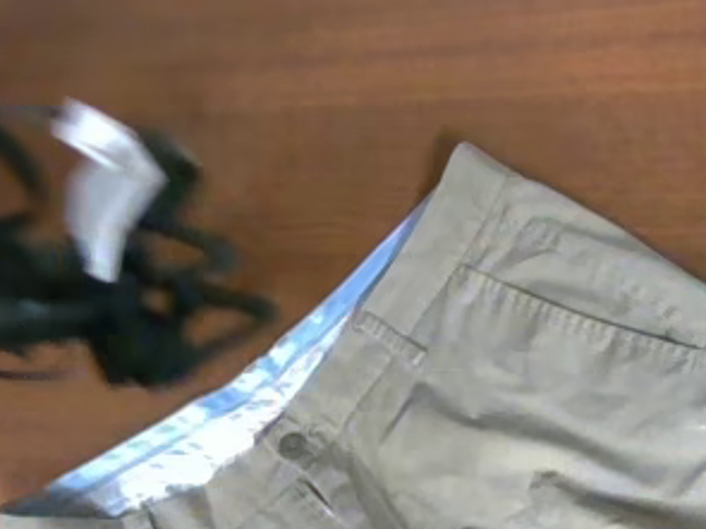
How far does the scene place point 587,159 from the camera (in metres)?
0.488

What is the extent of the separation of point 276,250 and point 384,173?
9.0cm

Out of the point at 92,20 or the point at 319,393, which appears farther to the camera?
the point at 92,20

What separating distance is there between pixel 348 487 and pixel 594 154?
261 millimetres

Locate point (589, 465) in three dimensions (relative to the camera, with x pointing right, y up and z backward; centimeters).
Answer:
(13.7, -11.6, -43.3)

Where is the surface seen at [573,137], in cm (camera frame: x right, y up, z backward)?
(14.3, 8.2, -49.6)

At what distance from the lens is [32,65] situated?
65.8 cm

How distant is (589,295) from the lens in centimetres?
46.3

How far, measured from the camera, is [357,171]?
0.538 m

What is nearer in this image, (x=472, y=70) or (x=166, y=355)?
(x=166, y=355)

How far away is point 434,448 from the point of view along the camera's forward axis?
1.518 feet

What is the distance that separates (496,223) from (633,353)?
0.117 m

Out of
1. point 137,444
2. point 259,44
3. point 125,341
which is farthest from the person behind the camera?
point 259,44

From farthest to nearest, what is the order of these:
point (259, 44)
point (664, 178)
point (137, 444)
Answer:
point (259, 44) → point (137, 444) → point (664, 178)

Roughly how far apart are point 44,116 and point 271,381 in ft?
0.976

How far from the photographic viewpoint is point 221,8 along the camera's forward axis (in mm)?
614

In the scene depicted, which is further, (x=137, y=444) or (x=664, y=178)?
(x=137, y=444)

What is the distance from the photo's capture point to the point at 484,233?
19.33 inches

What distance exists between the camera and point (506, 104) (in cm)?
51.7

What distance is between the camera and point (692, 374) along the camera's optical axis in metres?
0.430

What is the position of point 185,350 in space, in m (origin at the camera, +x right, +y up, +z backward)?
(-0.091, -0.048, -0.436)

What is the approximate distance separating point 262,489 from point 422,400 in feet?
0.385
